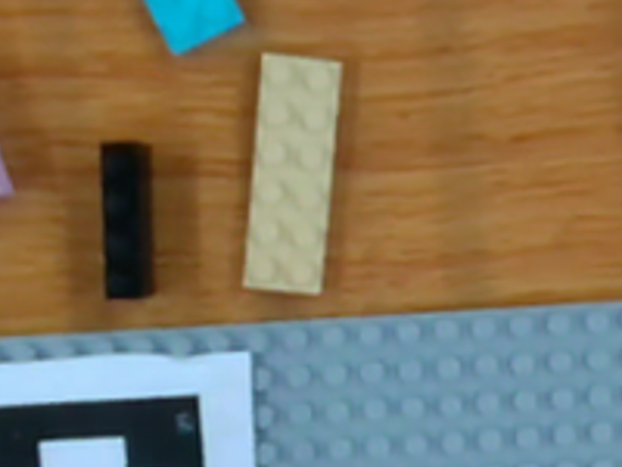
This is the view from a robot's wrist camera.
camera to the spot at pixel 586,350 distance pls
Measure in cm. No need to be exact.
29 cm.
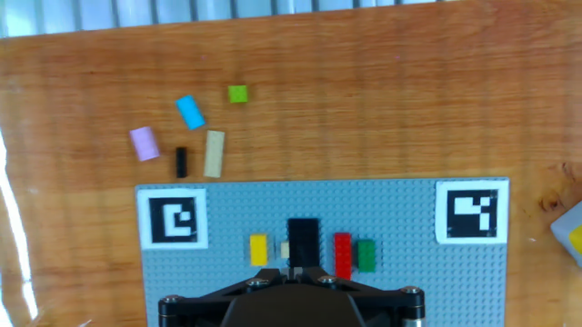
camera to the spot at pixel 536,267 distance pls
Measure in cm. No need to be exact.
43 cm.
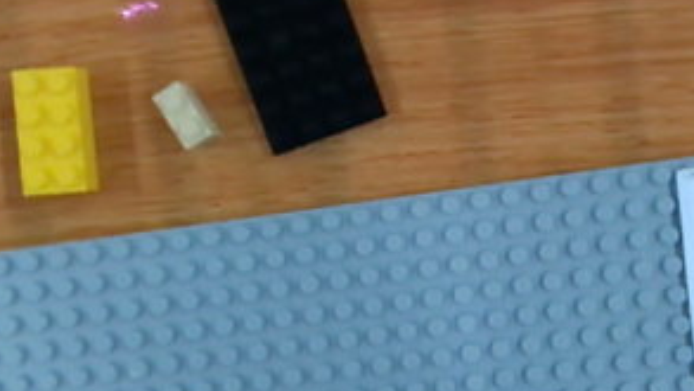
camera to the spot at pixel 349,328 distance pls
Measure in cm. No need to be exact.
29 cm.
